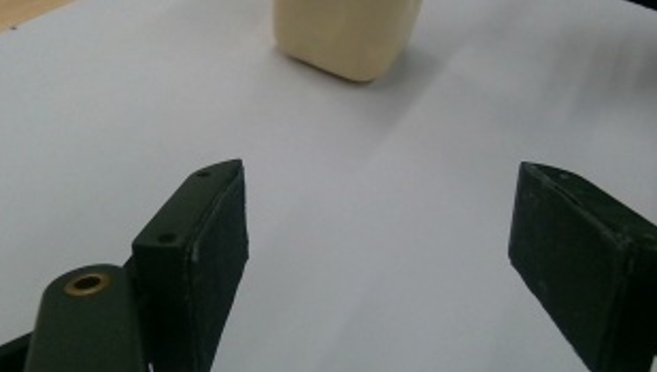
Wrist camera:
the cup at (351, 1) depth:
10.2 in
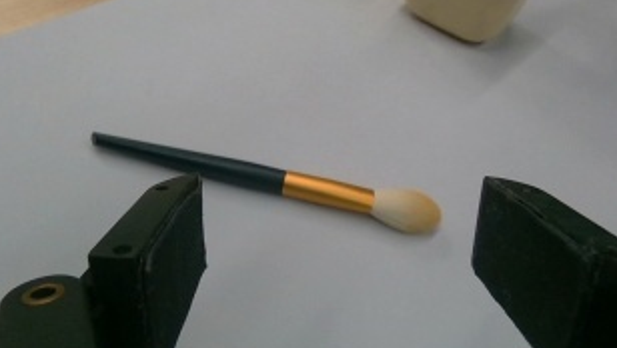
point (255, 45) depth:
12.2 in
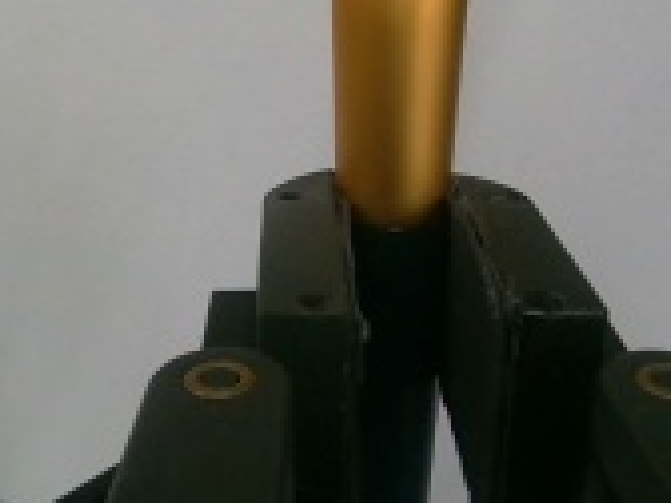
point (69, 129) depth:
7.8 in
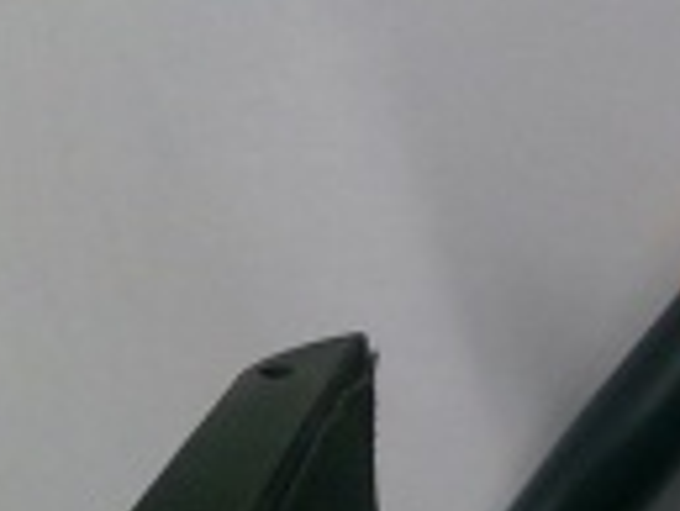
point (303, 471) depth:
3.2 in
